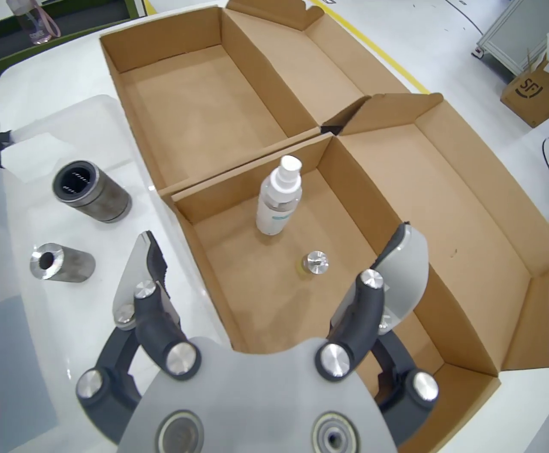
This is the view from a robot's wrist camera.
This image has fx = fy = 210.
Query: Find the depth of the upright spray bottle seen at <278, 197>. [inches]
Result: About 7.0 inches.
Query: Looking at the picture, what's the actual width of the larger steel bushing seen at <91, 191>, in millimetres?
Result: About 52 millimetres.
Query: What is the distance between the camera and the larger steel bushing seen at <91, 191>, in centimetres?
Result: About 20.7 centimetres.
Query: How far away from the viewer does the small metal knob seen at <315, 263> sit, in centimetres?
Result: About 21.8 centimetres.
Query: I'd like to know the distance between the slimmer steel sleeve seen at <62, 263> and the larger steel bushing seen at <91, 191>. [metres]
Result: About 0.078 metres.
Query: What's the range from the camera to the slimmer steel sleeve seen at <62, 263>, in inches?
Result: About 7.8 inches.
